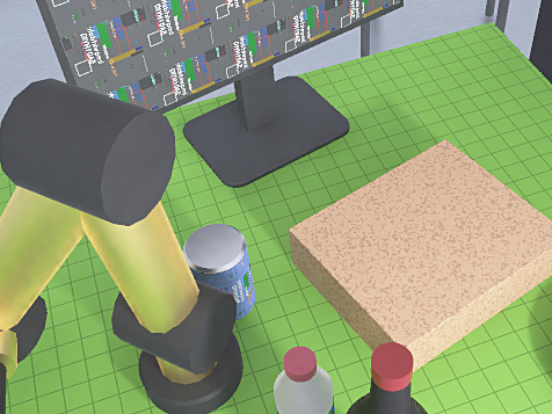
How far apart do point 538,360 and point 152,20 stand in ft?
2.00

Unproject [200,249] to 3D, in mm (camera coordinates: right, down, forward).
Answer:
(-87, 49, 851)

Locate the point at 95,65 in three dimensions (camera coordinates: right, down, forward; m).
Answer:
(-0.218, -0.171, 0.905)

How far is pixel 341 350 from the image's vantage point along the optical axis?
872 mm

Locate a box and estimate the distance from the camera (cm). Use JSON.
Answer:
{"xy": [427, 252], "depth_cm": 87.2}

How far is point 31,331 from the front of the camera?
0.83 metres

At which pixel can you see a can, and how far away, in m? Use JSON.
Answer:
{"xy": [222, 262], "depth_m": 0.836}

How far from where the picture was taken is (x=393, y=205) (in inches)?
36.46

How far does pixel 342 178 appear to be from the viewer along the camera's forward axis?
1.06 m

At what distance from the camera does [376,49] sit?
240.0cm

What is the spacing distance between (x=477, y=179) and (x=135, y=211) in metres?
0.53

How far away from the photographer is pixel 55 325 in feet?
3.06

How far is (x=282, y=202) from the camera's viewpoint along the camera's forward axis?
104.0 centimetres

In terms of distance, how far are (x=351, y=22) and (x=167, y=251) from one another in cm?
57.6

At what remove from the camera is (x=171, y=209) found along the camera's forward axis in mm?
1049
